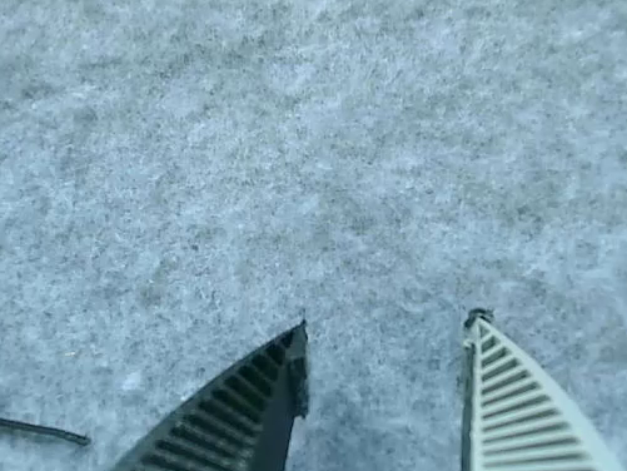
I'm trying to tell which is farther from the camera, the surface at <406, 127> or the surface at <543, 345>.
The surface at <406, 127> lies farther out.

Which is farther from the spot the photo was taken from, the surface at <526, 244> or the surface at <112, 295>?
The surface at <112, 295> is further away.

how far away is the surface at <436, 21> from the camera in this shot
About 14.6 cm.

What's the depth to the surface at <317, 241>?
Maybe 14.0 cm.

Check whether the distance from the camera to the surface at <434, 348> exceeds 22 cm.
No.

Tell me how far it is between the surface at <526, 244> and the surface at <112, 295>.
The distance is about 10.6 cm.

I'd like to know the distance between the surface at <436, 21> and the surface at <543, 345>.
My estimate is 8.4 cm.

